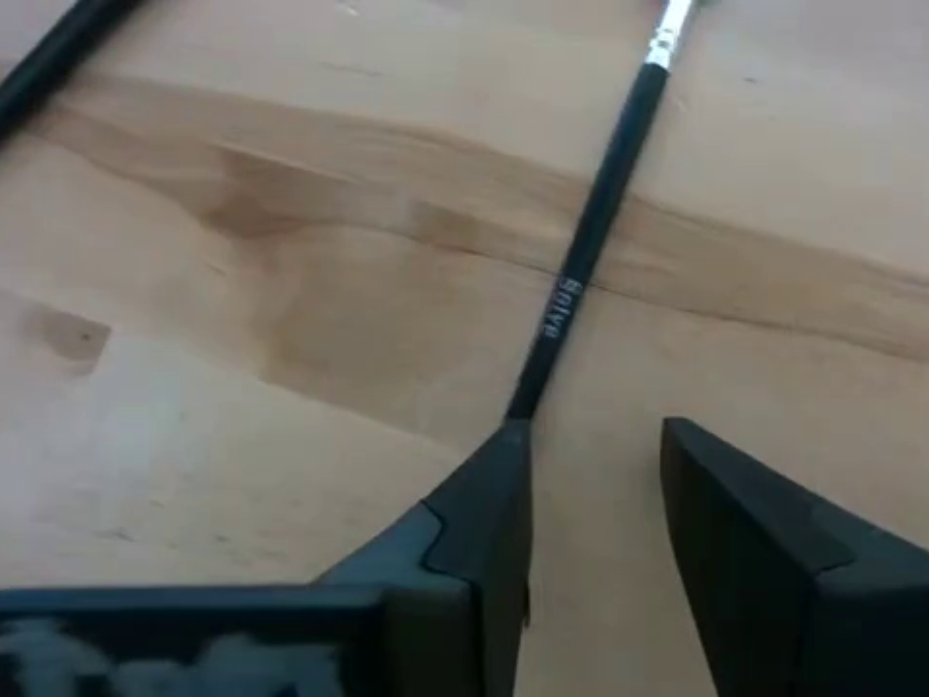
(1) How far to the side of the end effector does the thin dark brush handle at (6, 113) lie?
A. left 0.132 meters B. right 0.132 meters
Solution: A
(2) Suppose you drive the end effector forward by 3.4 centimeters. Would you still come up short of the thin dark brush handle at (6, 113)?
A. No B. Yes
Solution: B
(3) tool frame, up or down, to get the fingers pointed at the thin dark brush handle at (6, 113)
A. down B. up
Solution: B
